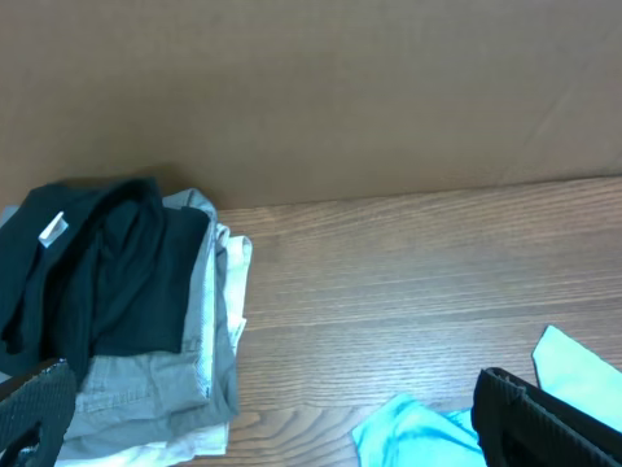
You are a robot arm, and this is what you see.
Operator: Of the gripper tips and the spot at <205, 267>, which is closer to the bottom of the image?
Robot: the gripper tips
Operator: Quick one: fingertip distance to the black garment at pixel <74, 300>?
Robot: 12.8 inches
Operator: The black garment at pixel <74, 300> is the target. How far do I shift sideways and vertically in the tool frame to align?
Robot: left by 7.0 inches / down by 5.6 inches
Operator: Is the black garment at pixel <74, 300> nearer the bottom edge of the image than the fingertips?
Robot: no
